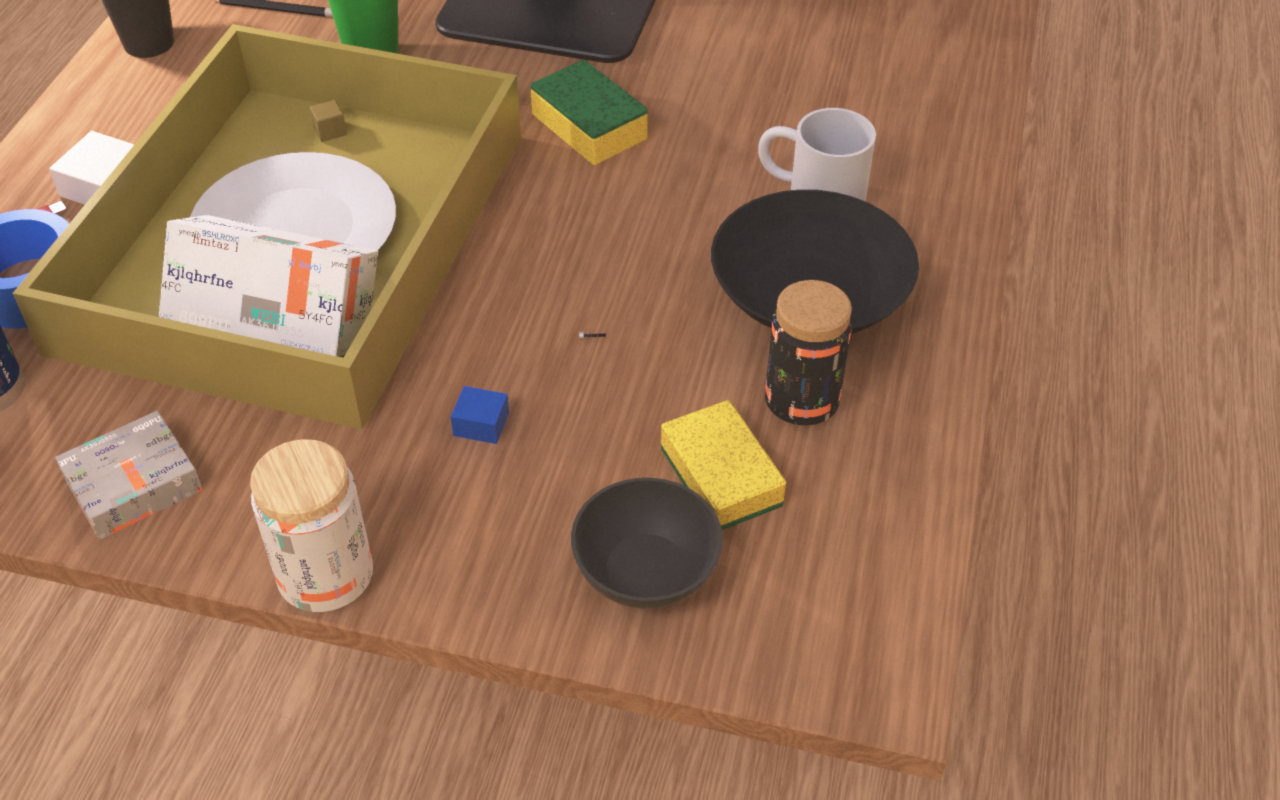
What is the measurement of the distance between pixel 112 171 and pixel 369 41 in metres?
0.315

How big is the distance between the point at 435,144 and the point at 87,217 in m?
0.344

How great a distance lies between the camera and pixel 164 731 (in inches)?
76.00

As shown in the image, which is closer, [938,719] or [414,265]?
[938,719]

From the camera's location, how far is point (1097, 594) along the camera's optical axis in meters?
2.081

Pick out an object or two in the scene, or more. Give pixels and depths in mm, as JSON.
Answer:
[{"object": "mug", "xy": [829, 139], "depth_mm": 1385}, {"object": "sponge", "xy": [589, 111], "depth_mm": 1432}]

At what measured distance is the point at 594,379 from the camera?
1.249 m

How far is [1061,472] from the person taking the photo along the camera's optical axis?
2228mm

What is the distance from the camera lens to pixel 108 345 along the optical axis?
1.225 m

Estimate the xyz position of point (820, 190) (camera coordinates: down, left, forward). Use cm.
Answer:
(-19.2, -16.5, 134.1)

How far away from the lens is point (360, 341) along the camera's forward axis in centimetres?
117.4

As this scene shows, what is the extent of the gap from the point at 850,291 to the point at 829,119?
6.79 inches

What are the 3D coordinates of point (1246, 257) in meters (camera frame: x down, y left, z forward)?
(-0.248, -1.055, 2.548)

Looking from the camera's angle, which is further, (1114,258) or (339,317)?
(1114,258)

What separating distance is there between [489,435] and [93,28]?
2.190m

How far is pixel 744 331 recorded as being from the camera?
1.288 meters

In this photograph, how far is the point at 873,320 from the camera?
1.231 metres

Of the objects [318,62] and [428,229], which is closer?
[428,229]
